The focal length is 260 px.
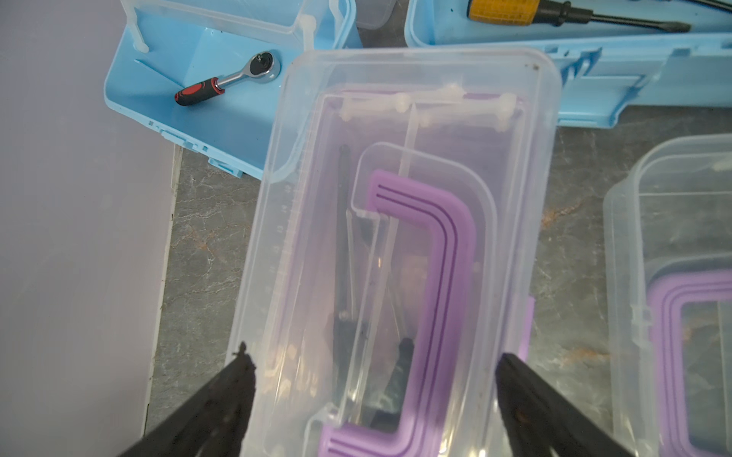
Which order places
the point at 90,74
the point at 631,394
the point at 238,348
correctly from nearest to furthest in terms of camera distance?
1. the point at 238,348
2. the point at 631,394
3. the point at 90,74

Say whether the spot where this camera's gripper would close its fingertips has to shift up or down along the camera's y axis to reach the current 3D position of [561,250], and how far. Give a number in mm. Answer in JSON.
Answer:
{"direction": "up", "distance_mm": 32}

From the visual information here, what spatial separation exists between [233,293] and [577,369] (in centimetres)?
33.1

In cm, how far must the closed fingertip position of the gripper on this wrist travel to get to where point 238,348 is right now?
8.7

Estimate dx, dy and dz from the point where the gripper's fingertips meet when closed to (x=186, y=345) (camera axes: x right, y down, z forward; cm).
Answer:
(-22.1, 8.7, 21.6)

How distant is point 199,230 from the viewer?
0.32 meters

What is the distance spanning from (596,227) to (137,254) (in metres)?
0.50

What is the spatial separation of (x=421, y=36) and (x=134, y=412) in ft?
1.75

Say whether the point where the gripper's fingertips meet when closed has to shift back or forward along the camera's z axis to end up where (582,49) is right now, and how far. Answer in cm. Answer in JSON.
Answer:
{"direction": "forward", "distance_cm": 5.6}

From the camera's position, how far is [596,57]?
0.15 m

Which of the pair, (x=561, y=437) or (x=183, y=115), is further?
(x=183, y=115)

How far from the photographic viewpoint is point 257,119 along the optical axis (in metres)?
0.30

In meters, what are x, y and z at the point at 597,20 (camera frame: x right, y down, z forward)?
(0.186, -0.155, 0.207)

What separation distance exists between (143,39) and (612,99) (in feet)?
1.53

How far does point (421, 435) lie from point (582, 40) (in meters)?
0.21

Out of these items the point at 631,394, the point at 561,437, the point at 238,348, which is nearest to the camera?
the point at 561,437

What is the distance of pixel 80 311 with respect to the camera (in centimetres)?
29.7

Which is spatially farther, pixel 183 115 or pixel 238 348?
pixel 183 115

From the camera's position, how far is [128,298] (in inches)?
12.96

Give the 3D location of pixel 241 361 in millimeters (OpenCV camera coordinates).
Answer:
(-44, 45, 89)

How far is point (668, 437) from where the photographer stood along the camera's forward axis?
17.6 cm

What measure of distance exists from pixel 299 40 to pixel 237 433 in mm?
248

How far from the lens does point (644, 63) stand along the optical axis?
149mm

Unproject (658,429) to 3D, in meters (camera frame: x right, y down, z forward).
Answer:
(0.204, 0.134, 0.178)

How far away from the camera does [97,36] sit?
29.0cm

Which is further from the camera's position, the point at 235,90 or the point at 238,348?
the point at 235,90

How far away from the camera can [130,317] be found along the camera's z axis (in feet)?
1.09
